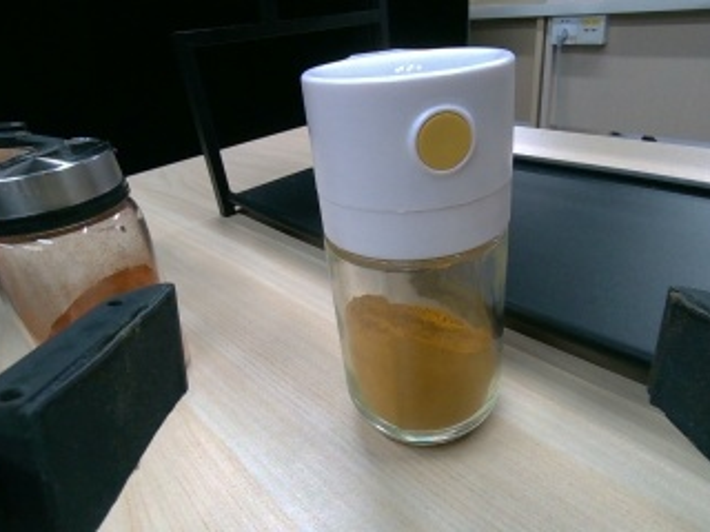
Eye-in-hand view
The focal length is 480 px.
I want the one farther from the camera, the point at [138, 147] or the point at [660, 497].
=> The point at [138, 147].
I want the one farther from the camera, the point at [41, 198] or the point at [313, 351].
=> The point at [313, 351].
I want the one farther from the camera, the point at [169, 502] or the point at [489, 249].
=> The point at [169, 502].
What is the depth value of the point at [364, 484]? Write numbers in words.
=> Seventeen centimetres.
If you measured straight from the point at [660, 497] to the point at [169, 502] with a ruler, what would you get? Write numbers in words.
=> Sixteen centimetres.
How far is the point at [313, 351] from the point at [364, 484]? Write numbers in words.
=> Eight centimetres.
